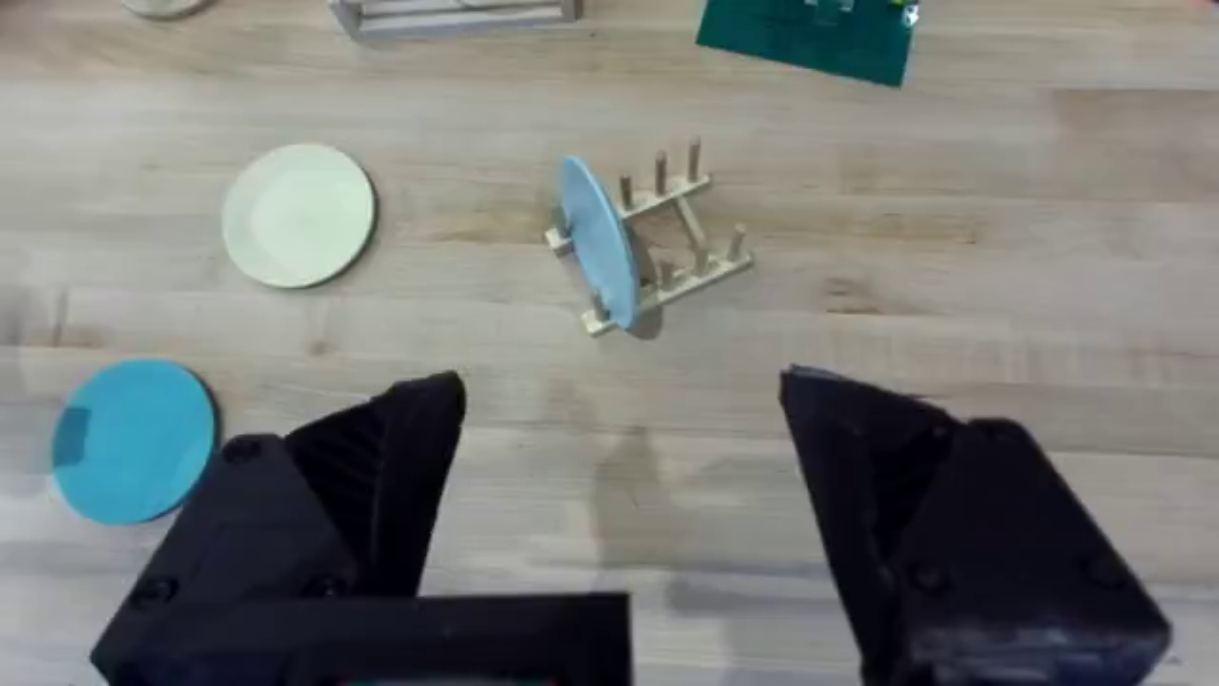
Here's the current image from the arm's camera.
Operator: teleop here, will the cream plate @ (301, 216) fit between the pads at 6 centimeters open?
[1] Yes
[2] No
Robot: 2
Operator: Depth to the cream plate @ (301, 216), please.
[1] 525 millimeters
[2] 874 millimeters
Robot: 1
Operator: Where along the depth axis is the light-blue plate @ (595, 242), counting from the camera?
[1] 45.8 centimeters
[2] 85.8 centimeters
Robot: 1
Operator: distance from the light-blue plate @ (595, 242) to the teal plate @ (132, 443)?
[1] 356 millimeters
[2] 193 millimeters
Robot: 1
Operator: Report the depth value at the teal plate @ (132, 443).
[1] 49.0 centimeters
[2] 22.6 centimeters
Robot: 1
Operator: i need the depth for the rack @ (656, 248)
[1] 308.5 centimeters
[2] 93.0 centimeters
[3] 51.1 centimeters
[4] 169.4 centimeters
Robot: 3
